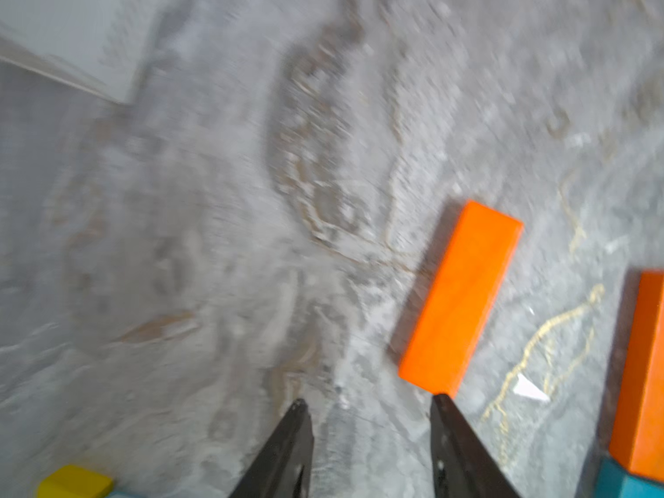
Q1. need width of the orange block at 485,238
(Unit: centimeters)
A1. The real-world width of the orange block at 485,238 is close to 3.0 centimeters.

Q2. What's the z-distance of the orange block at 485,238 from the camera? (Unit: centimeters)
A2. Along the camera's viewing axis, the orange block at 485,238 is 14.5 centimeters out.

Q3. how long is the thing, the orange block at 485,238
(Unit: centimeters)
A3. The estimated length of the orange block at 485,238 is 8.8 centimeters.

